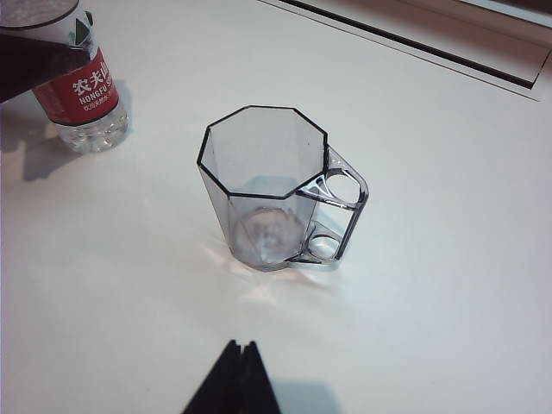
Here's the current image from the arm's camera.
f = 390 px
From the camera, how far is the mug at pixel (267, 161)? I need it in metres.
0.288 metres

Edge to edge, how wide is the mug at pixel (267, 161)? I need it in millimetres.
88 millimetres

